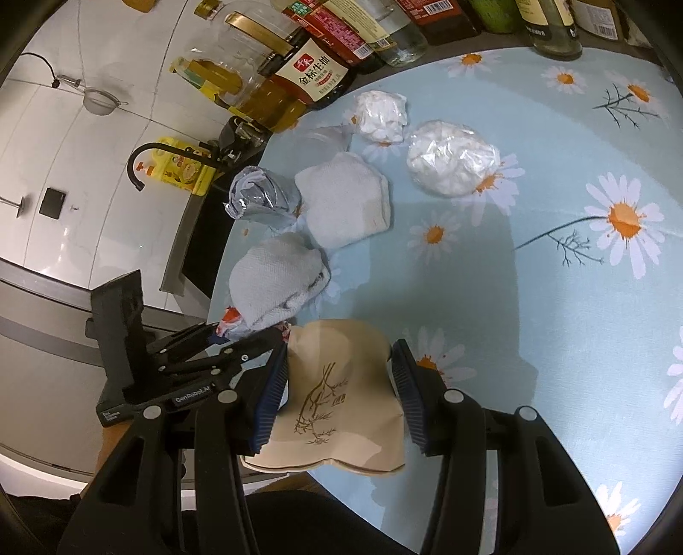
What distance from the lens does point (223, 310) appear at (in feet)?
1.228

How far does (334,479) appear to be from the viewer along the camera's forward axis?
0.543 ft

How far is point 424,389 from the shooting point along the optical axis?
0.260 ft

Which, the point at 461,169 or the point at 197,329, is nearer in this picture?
the point at 461,169

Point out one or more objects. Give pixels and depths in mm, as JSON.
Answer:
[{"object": "tan paper bag", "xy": [337, 393], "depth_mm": 98}]

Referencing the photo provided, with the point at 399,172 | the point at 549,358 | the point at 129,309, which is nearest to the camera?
the point at 549,358

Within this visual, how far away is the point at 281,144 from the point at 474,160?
0.359m

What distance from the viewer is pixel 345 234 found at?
19.0 centimetres

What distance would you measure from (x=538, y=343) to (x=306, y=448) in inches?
4.92

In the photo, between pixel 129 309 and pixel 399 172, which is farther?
pixel 399 172

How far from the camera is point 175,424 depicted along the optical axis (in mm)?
63

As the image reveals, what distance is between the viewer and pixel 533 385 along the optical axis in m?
0.099

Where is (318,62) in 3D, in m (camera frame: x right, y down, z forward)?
(-0.026, -0.292, 0.254)

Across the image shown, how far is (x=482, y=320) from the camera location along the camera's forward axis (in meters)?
0.129

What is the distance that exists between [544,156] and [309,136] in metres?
0.202

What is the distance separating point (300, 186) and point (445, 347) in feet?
0.595

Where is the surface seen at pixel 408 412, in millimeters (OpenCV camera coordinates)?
(25, 46, 84)

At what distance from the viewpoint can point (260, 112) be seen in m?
0.368
